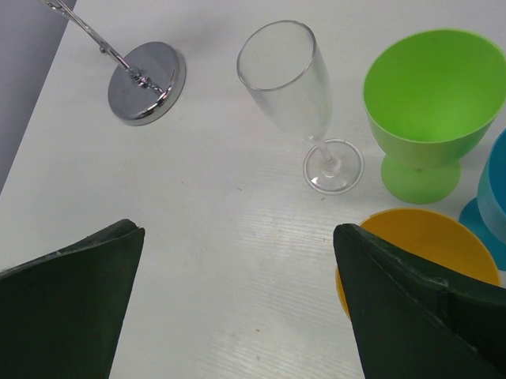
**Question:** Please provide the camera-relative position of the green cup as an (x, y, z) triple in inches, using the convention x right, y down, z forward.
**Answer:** (5.6, -3.0, 9.8)

